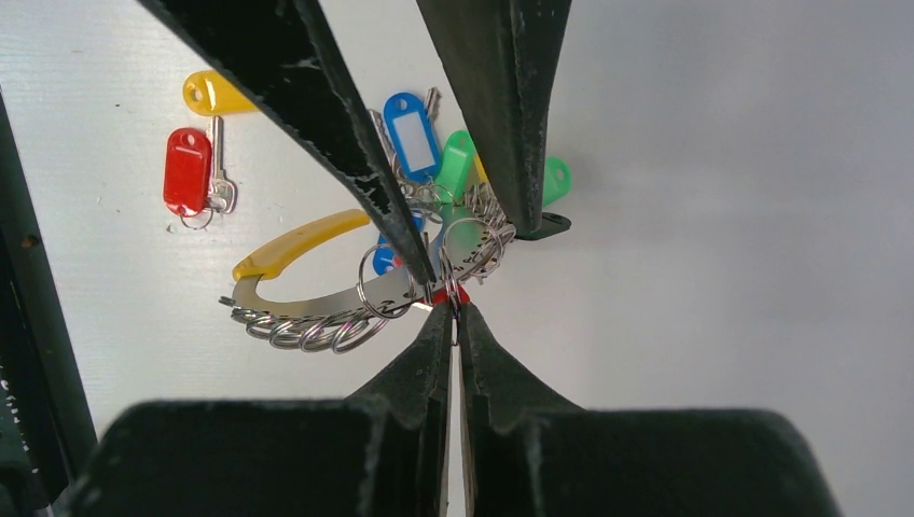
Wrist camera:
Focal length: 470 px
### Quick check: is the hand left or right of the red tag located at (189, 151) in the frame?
right

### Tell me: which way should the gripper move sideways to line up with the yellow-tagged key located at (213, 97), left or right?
left

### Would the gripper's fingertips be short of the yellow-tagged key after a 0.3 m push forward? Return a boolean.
false

